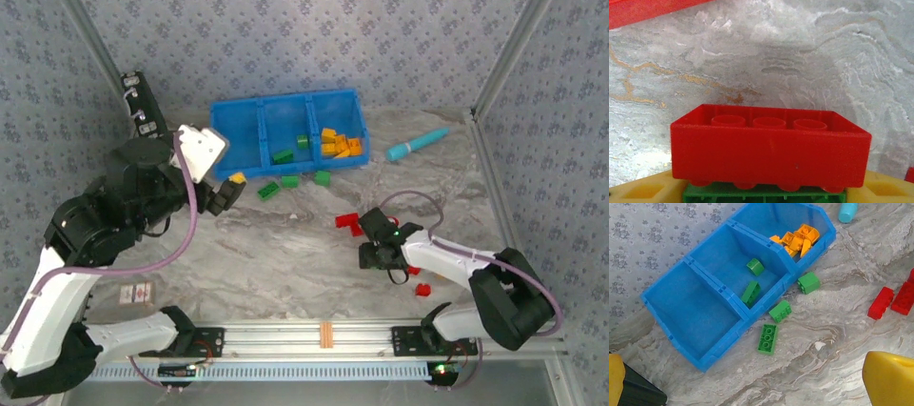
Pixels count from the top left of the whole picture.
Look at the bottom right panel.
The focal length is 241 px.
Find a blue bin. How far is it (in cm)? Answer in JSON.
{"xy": [723, 344], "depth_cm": 51.6}
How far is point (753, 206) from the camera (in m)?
0.68
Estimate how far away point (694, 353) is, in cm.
53.9
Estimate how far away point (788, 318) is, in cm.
55.8
